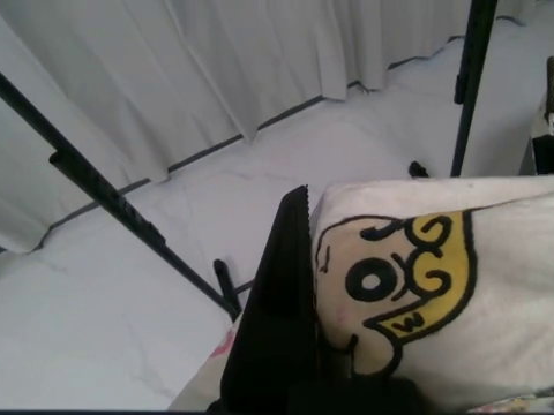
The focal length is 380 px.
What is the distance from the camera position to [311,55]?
1.37m

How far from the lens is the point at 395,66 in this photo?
59.70 inches

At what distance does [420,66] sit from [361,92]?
0.862 ft

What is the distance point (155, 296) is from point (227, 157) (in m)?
0.58

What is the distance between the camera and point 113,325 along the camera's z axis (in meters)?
1.20

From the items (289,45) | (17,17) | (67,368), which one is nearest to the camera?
(17,17)

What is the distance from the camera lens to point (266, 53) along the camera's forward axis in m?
1.30

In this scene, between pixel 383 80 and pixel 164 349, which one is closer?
pixel 164 349

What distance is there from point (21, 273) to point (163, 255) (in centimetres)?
100.0

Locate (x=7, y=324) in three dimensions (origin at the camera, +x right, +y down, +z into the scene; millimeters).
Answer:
(-929, 405, 1307)

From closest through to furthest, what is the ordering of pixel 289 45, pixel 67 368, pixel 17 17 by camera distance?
pixel 17 17 < pixel 67 368 < pixel 289 45

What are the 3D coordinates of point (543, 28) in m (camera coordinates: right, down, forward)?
(1.051, -0.710, 1.446)

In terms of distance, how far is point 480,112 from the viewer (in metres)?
1.30

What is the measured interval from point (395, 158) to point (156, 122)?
84.6 centimetres

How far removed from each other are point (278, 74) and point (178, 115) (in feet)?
1.30

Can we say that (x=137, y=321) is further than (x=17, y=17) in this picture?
Yes

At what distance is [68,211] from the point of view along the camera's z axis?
148.6 cm

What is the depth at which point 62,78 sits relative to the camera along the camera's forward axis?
109.5 centimetres

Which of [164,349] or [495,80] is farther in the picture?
[495,80]

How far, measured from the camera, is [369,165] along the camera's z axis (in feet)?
4.24

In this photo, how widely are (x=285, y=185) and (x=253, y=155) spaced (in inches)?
8.20

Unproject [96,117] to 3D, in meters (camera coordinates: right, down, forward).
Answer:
(-0.580, -0.291, 1.219)

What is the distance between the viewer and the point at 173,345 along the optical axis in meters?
1.12
